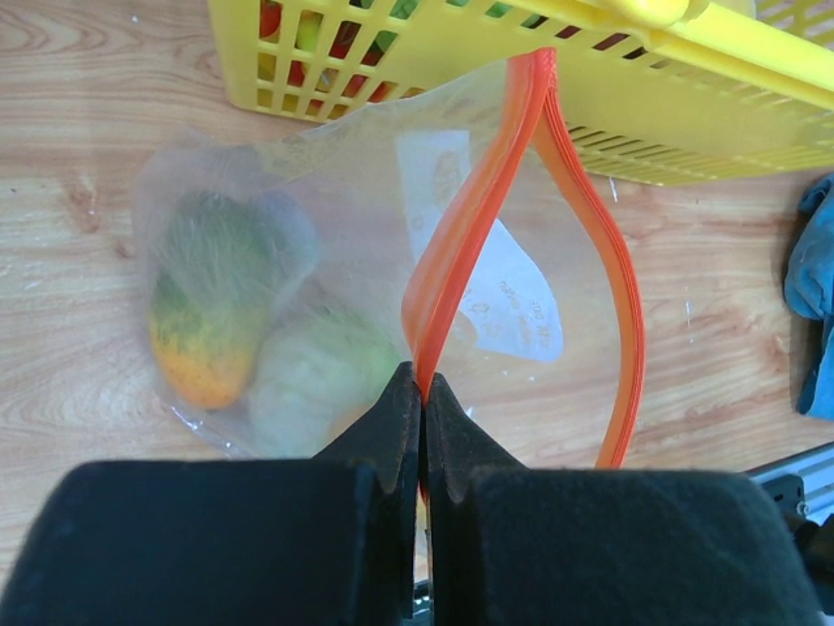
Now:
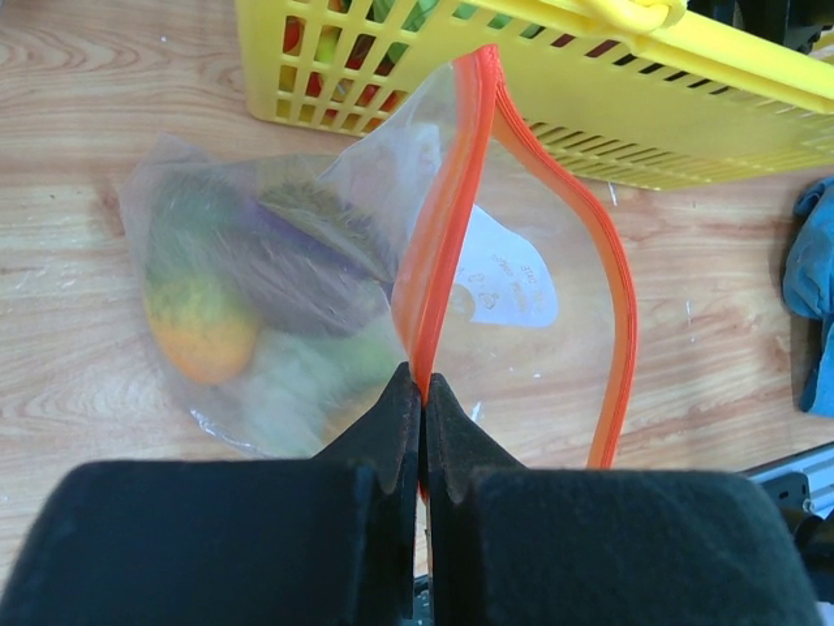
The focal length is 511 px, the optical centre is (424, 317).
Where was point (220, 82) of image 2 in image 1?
[198, 68]
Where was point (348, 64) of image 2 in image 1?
[332, 53]
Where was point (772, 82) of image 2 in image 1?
[796, 81]
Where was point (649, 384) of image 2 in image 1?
[647, 386]
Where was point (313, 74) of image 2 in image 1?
[294, 63]
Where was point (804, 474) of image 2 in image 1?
[799, 476]
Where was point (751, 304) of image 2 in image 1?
[752, 304]
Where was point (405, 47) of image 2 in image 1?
[394, 36]
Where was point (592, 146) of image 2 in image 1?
[595, 141]
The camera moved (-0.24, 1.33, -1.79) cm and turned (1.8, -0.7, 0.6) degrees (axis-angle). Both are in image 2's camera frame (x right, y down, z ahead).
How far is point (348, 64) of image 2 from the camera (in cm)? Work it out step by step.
Match in image 1: (332, 53)
Lens distortion: small
With the camera's turn undone = (332, 53) rotated by (-1.8, 0.7, -0.6) degrees = (337, 74)
Shift in x = 337 - 348 = -11 px
Pixels from centre = 337 - 424 = -87 px
Depth = (focal length * move right - pixels from centre * move ahead) / shift = (511 * (-0.24) - (-87) * (-1.79)) / (-11) = (-122.64 - 155.73) / (-11) = -278.37 / (-11) = 25.3 cm
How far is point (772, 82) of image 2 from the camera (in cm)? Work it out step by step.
Match in image 1: (796, 81)
Lens distortion: small
With the camera's turn undone = (796, 81) rotated by (-1.8, 0.7, -0.6) degrees = (798, 94)
Shift in x = 798 - 772 = 26 px
Pixels from centre = 798 - 424 = 374 px
Depth = (focal length * move right - pixels from centre * move ahead) / shift = (511 * (-0.24) - 374 * (-1.79)) / 26 = (-122.64 - (-669.46)) / 26 = 546.82 / 26 = 21.0 cm
